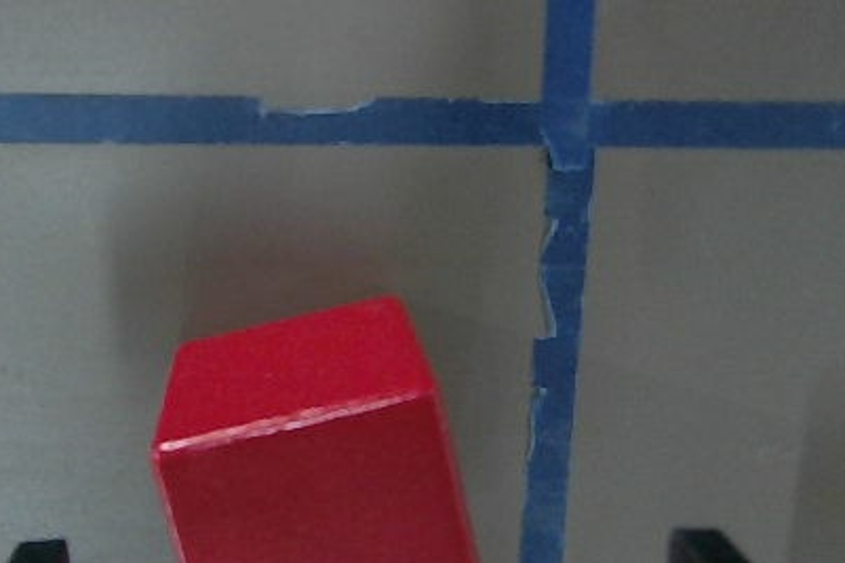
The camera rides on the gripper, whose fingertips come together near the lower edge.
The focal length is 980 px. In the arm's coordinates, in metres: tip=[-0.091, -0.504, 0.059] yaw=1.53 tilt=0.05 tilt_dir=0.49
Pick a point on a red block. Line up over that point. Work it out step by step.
Red block: pixel (306, 467)
Going straight down, the gripper lands at: (360, 552)
Gap right in the picture ≈ -0.009 m
Gap up in the picture ≈ 0.015 m
Picture right, in the arm's axes = (cos(yaw), sin(yaw)) = (cos(1.53), sin(1.53)) = (0.041, 0.999)
Picture up, in the arm's axes = (-sin(yaw), cos(yaw)) = (-0.999, 0.041)
Move = gap right × picture right + gap up × picture up = -0.009 × (0.041, 0.999) + 0.015 × (-0.999, 0.041) = (-0.015, -0.008) m
Target = tip + move = (-0.091, -0.504) + (-0.015, -0.008) = (-0.106, -0.512) m
Length of the move = √((-0.015)² + (-0.008)²) = 0.017 m
Lined up before moving (within 0.02 m)? 0.017 < 0.02, so yes
